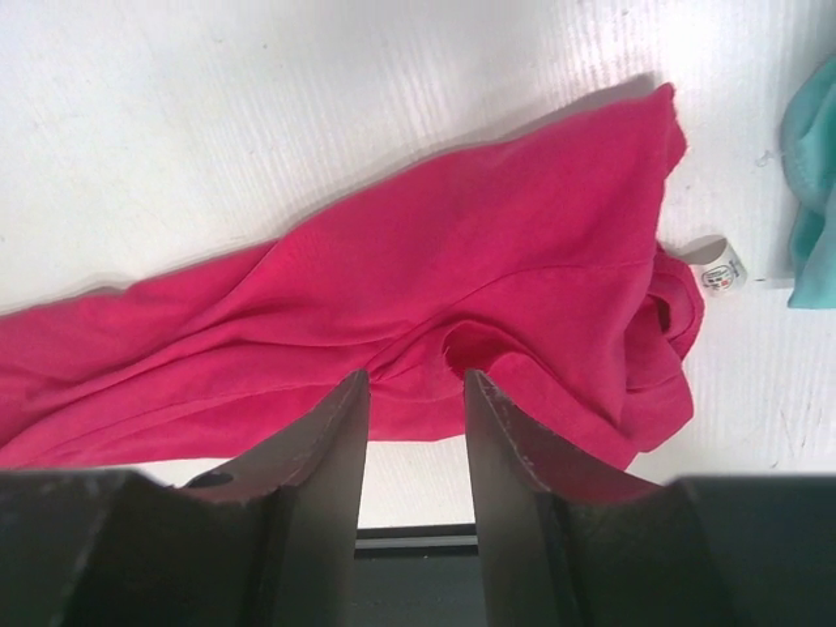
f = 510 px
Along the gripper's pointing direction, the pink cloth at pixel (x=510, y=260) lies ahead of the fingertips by 10 cm.
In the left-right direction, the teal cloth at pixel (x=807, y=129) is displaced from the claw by 17 cm right.
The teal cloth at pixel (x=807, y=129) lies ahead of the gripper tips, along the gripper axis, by 12 cm.
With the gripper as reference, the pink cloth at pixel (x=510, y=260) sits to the right.
